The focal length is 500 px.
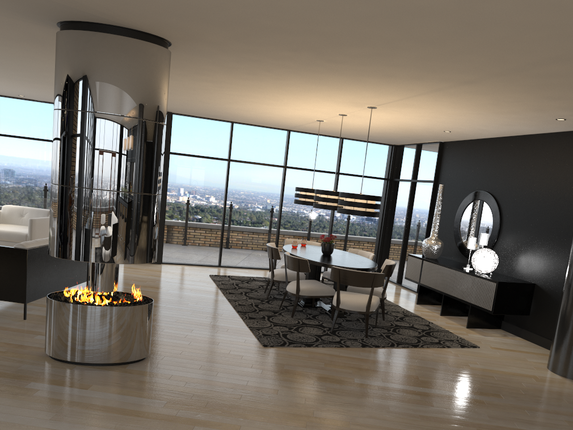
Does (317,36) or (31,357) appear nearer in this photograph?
(317,36)

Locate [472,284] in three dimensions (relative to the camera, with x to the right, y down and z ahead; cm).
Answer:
(256, 96, 683)

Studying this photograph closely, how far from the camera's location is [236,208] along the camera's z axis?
9.63 m

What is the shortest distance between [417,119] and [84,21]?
435 centimetres

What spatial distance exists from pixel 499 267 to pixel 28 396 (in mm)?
6230

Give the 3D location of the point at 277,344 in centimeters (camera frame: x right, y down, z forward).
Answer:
(-10, 137, 521)

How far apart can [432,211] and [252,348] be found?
16.9ft

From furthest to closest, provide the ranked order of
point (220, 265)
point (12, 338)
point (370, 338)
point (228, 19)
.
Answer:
point (220, 265) → point (370, 338) → point (12, 338) → point (228, 19)

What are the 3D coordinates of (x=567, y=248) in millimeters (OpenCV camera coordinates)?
(3464, 411, 6168)

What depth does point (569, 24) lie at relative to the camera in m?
2.91

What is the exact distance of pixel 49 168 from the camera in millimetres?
9749

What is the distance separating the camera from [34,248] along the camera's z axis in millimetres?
5244

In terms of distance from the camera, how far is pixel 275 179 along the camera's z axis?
32.2 feet

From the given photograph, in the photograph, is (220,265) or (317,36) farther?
(220,265)

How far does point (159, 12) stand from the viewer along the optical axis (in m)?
3.54

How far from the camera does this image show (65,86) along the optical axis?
402 centimetres

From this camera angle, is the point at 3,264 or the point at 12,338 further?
the point at 3,264

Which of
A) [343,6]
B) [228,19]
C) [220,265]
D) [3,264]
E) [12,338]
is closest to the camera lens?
[343,6]

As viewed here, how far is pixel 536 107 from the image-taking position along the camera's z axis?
5.21m

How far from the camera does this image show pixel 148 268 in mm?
8688

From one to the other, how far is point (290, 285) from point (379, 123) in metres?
2.85

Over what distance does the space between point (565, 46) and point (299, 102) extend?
3624 millimetres

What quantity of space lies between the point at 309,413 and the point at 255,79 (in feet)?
11.2
